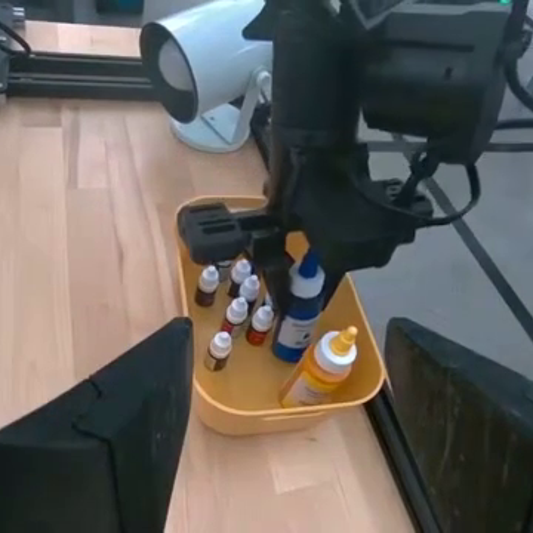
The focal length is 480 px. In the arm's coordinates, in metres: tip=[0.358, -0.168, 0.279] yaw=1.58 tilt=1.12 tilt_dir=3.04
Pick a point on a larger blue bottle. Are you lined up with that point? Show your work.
Larger blue bottle: pixel (296, 314)
Where the gripper would land if it went straight down: below the picture
Gap right in the picture ≈ 0.085 m
Gap up in the picture ≈ 0.168 m
Picture right, in the arm's axes = (cos(yaw), sin(yaw)) = (cos(1.58), sin(1.58)) = (-0.009, 1.000)
Picture up, in the arm's axes = (-sin(yaw), cos(yaw)) = (-1.000, -0.009)
Move = gap right × picture right + gap up × picture up = 0.085 × (-0.009, 1.000) + 0.168 × (-1.000, -0.009) = (-0.169, 0.083) m
Target = tip + move = (0.358, -0.168) + (-0.169, 0.083) = (0.189, -0.085) m
Distance to move = √((-0.169)² + 0.083²) = 0.188 m
Lined up (within 0.02 m)? 0.188 ≥ 0.02, so no
